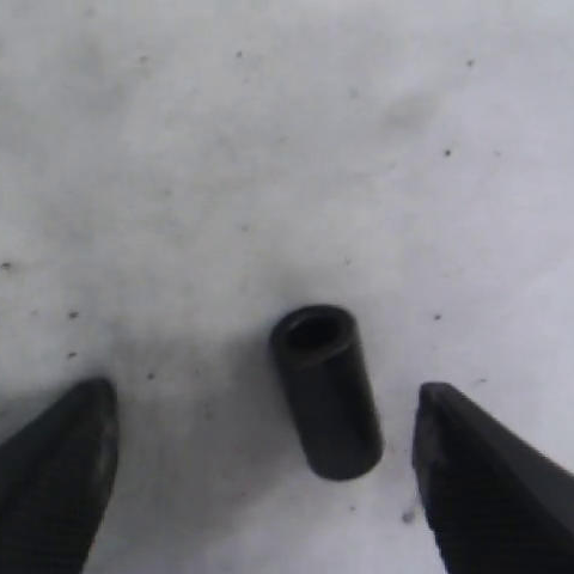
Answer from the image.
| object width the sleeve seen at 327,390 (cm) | 1.9 |
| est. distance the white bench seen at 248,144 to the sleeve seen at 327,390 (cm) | 5.3 |
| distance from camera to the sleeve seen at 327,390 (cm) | 12.0 |
